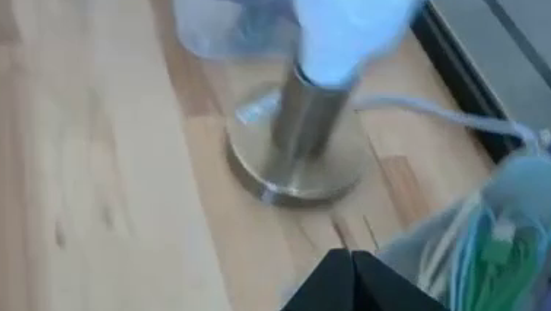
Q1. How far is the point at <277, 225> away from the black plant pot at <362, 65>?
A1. Not found

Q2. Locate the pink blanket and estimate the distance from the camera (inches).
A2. Not found

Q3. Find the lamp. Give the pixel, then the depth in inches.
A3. <327, 83>, 10.4 inches

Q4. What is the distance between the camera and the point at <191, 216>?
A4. 11.4 inches

